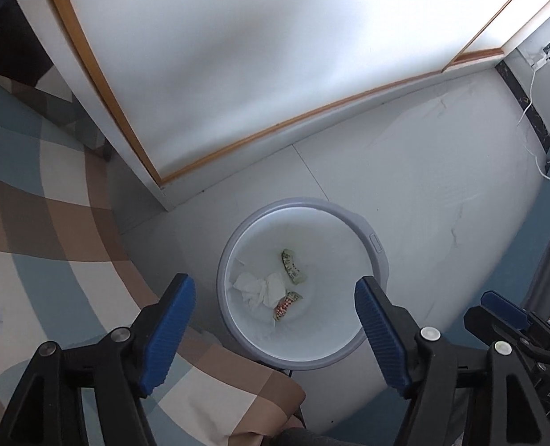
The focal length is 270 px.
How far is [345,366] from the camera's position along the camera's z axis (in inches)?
20.03

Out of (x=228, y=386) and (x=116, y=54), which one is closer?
(x=116, y=54)

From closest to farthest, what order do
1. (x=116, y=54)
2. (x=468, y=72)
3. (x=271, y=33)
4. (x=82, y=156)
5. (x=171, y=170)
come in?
(x=116, y=54), (x=271, y=33), (x=82, y=156), (x=171, y=170), (x=468, y=72)

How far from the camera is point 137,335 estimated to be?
72mm

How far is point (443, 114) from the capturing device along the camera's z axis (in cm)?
69.4

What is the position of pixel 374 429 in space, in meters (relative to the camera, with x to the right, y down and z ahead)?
(0.192, 0.406, 0.395)

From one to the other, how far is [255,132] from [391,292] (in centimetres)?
44.1

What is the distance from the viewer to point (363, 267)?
351 millimetres

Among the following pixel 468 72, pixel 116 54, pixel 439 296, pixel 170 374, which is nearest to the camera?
pixel 116 54

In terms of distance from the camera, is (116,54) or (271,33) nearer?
(116,54)

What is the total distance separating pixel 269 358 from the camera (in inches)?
10.79

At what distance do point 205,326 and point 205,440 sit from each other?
0.356m

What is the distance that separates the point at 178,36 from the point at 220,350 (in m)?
0.281

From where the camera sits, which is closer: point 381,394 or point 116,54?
point 116,54

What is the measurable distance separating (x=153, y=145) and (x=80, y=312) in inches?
8.68

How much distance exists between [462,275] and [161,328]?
751 mm

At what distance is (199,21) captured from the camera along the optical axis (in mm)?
167

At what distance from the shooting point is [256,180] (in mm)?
562

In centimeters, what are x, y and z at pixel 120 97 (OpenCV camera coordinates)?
(-13.6, -10.9, 19.4)

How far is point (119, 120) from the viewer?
8.62 inches

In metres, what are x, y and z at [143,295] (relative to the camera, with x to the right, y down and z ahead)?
(-0.131, 0.074, 0.246)

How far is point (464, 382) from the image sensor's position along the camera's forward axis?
5.8cm

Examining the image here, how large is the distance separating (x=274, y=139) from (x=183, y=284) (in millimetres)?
429
